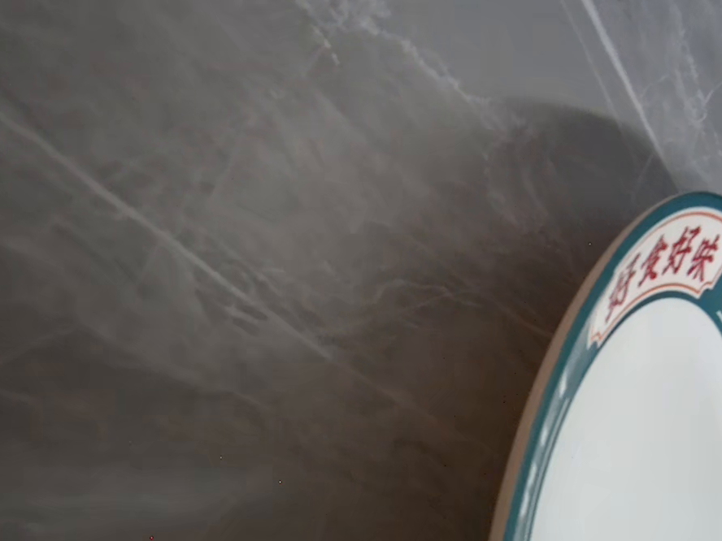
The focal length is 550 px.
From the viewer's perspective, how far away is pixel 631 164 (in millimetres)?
154

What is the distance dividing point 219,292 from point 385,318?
1.27 inches

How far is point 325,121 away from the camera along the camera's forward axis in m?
0.117

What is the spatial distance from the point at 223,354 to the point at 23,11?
5.5 centimetres

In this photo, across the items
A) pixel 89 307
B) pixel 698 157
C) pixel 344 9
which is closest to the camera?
pixel 89 307

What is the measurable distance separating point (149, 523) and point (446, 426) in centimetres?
5.9

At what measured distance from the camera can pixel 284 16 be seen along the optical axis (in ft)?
0.379

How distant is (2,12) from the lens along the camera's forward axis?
0.099 metres

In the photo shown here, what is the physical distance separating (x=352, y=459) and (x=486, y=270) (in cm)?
5.1

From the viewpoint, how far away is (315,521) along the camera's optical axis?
4.28 inches

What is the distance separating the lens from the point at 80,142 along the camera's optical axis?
0.101m

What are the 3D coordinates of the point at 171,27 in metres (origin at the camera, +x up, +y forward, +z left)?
(0.037, 0.108, 0.030)

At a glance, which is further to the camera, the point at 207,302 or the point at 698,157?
the point at 698,157

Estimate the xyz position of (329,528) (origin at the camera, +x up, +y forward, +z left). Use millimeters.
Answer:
(-49, 110, 6)

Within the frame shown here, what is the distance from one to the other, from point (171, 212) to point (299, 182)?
0.023 m

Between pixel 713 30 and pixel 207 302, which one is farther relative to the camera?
pixel 713 30

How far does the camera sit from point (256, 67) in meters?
0.113

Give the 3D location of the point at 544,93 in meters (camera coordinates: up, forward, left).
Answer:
(0.043, 0.141, -0.048)

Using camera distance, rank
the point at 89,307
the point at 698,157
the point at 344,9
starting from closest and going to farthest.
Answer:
the point at 89,307
the point at 344,9
the point at 698,157

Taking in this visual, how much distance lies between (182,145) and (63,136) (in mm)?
16

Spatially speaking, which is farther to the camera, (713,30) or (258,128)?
(713,30)

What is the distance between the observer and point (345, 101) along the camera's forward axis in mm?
119

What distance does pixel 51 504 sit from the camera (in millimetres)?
94
